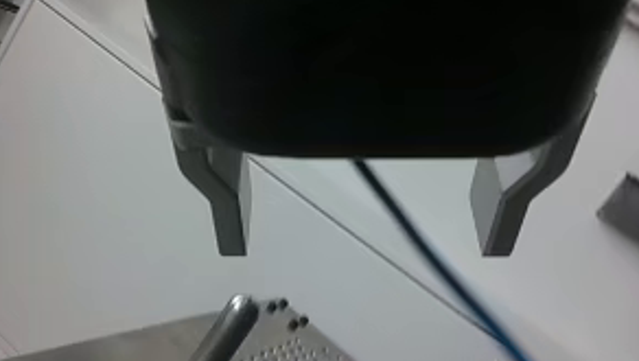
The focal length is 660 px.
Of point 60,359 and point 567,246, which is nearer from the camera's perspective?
point 60,359

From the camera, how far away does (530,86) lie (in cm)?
8.4

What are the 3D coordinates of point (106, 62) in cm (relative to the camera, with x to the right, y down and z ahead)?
(-44.4, -24.5, 139.7)

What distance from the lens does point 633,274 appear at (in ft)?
4.086

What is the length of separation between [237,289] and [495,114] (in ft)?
3.954

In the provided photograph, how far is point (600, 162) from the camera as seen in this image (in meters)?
1.272

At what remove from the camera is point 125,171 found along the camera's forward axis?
1367 millimetres

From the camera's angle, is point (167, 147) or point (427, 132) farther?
point (167, 147)

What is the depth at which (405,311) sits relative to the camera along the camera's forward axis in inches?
44.60

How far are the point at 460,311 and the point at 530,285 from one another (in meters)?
0.273

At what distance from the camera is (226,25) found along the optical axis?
0.079 metres

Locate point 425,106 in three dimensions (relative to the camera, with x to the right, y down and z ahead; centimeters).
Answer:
(1.4, -1.0, 8.7)

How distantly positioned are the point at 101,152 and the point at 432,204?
0.697 m

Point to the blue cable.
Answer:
[436,263]

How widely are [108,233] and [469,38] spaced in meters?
1.380

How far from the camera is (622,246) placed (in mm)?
1255

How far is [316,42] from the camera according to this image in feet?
0.263

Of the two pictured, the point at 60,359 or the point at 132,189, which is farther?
the point at 132,189
